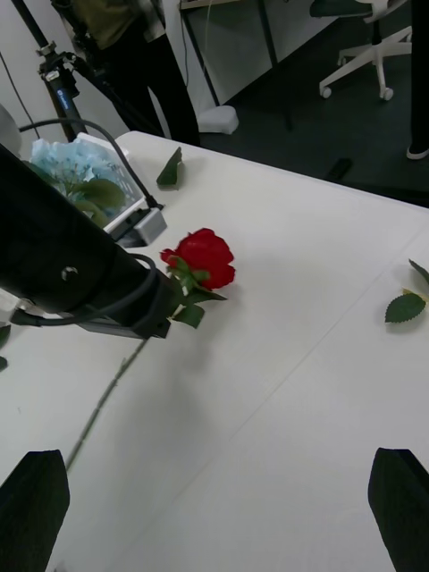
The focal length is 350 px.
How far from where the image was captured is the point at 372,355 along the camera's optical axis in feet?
1.181

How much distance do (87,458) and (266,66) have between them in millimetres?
2990

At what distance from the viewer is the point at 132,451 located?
1.294 feet

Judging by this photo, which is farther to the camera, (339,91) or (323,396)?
(339,91)

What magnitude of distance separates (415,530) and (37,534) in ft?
0.296

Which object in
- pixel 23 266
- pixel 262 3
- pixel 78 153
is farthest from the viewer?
pixel 262 3

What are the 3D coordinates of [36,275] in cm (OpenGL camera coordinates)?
(-12.5, 0.8, -25.2)

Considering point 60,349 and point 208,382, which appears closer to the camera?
point 208,382

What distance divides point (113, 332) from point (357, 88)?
2.341 metres

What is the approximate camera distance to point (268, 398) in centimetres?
37.4

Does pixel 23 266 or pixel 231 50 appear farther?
pixel 231 50

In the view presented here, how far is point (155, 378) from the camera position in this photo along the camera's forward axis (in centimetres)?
44.5

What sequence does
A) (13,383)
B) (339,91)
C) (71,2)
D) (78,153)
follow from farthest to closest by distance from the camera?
(339,91)
(71,2)
(78,153)
(13,383)

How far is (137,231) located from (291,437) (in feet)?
0.830

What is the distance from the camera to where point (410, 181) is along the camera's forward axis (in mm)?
1469

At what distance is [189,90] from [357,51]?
1.107 metres

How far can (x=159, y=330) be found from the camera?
1.086ft

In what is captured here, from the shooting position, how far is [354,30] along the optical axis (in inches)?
102.02

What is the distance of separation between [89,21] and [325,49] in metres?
1.915

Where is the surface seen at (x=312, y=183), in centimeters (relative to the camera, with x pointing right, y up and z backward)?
(16.6, 16.8, -56.7)

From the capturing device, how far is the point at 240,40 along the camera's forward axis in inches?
96.25

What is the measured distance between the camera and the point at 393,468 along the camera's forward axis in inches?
3.47

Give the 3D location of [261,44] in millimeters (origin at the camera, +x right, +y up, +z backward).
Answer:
(375, 1775, -2537)
